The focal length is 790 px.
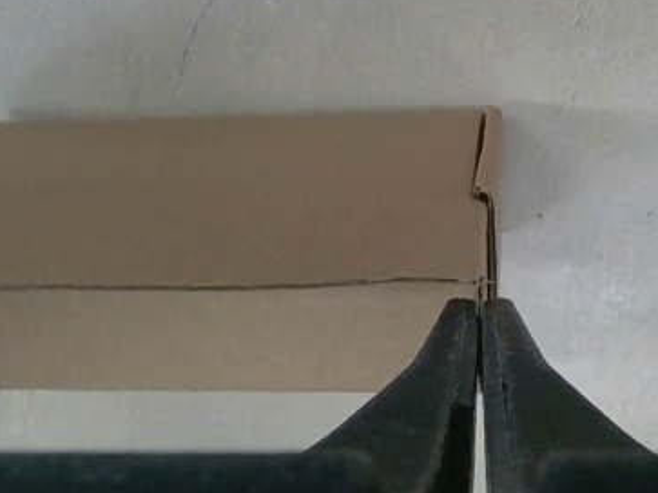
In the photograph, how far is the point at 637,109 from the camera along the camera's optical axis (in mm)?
252

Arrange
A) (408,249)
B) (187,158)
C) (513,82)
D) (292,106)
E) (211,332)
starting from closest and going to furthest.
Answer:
1. (408,249)
2. (211,332)
3. (187,158)
4. (513,82)
5. (292,106)

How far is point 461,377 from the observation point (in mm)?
103

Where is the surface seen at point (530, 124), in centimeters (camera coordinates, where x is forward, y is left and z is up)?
(26.3, -6.9, 4.2)

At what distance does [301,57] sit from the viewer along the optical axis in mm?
275

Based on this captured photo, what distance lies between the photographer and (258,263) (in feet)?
0.536

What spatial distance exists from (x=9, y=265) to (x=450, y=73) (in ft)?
0.496

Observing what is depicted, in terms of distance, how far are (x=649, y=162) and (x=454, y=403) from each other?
0.642 feet

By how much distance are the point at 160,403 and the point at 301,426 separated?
58 mm

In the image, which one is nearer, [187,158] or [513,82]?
[187,158]

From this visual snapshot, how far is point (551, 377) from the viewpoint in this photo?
0.100 m

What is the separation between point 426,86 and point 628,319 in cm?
11.3

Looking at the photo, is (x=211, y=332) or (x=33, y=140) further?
(x=33, y=140)

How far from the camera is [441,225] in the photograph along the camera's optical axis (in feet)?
0.558

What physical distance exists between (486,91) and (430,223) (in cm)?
10.7

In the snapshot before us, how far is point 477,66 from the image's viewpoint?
0.261 m

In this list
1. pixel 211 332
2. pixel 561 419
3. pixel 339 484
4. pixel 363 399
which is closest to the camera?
pixel 339 484

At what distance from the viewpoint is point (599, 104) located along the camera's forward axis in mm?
255

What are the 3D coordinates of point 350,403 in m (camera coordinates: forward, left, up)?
(0.317, -0.010, -0.062)

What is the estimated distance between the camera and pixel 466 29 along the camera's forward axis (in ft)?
0.846

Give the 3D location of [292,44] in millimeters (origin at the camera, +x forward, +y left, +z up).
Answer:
(274, 11, 69)

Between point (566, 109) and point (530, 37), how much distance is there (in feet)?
0.090

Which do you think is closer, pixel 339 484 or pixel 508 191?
pixel 339 484
